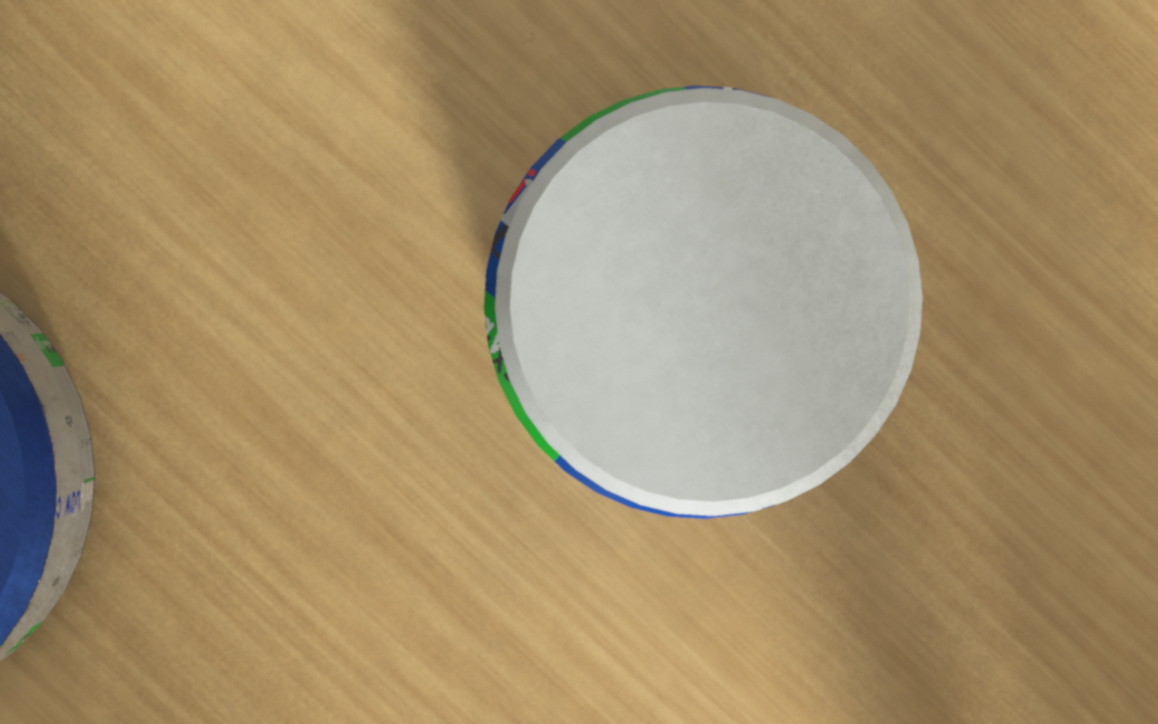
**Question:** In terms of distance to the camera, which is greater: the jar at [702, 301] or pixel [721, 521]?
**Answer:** pixel [721, 521]

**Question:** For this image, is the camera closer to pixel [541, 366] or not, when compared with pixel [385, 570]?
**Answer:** yes

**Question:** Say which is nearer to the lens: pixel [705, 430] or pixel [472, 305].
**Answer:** pixel [705, 430]

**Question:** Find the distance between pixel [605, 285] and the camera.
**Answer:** 24.9 centimeters

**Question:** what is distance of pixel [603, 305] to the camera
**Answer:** 24.9 centimeters

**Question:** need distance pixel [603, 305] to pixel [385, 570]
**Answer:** 12.9 centimeters

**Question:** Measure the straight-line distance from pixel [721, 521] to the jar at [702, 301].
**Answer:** 12.0 centimeters

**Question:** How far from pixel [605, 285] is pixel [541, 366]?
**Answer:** 1.3 centimeters

